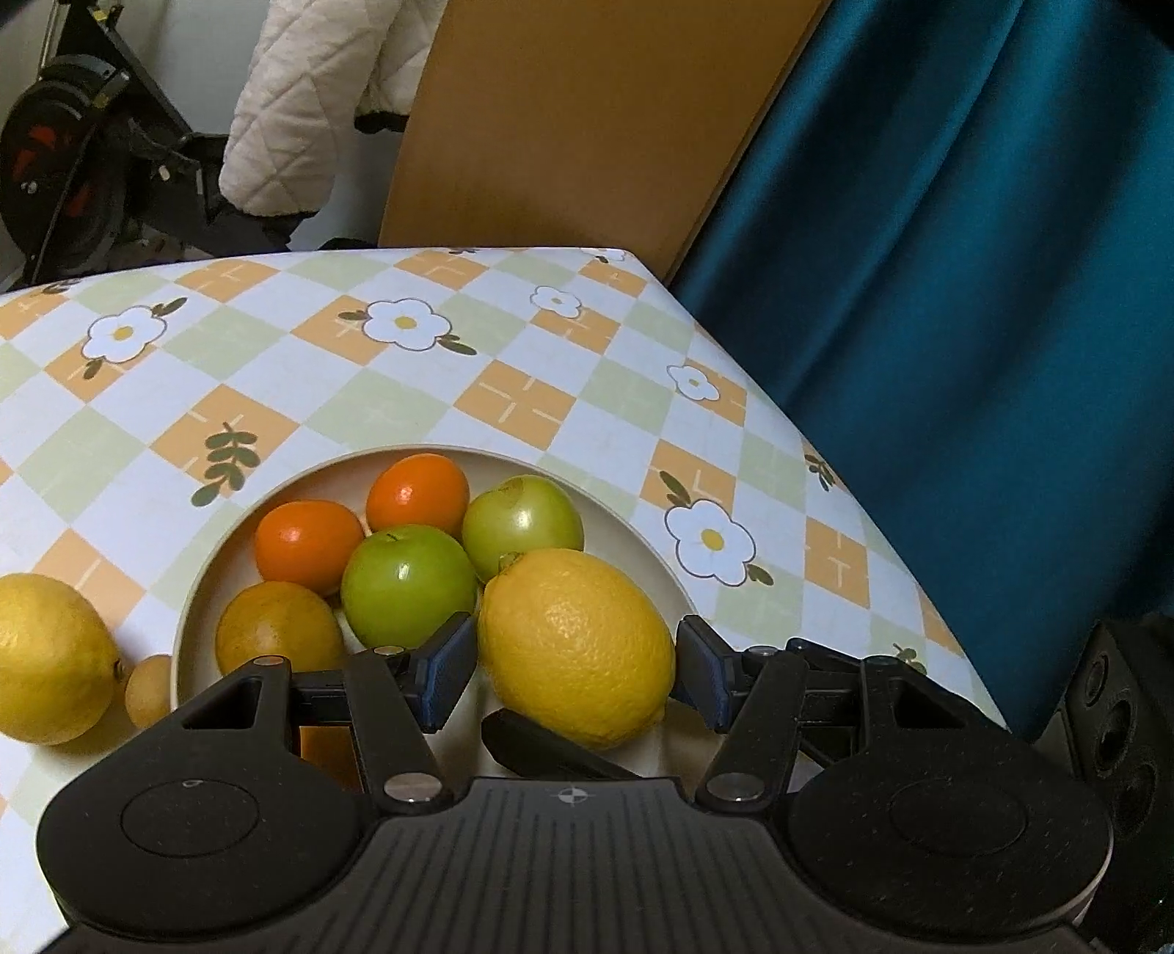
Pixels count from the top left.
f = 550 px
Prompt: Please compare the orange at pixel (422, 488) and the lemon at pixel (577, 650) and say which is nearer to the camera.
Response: lemon

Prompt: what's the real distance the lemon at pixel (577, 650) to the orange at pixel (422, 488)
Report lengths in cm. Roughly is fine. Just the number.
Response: 9

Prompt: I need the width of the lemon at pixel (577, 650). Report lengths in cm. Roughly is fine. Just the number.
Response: 6

